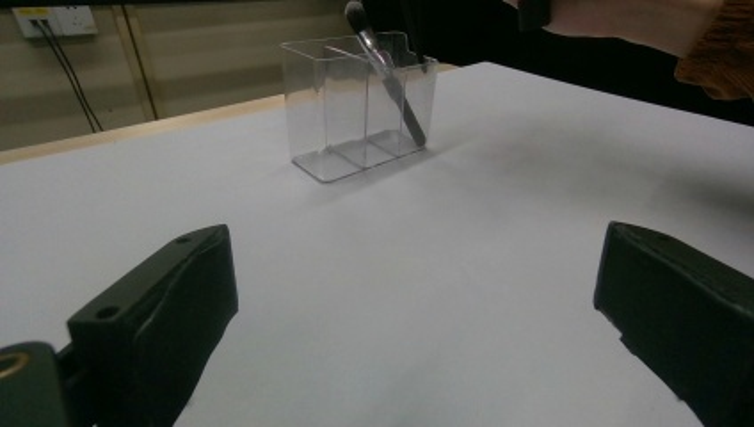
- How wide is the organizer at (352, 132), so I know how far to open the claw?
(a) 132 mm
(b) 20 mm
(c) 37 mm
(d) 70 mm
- a
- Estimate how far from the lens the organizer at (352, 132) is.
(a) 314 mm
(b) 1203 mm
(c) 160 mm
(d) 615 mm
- a
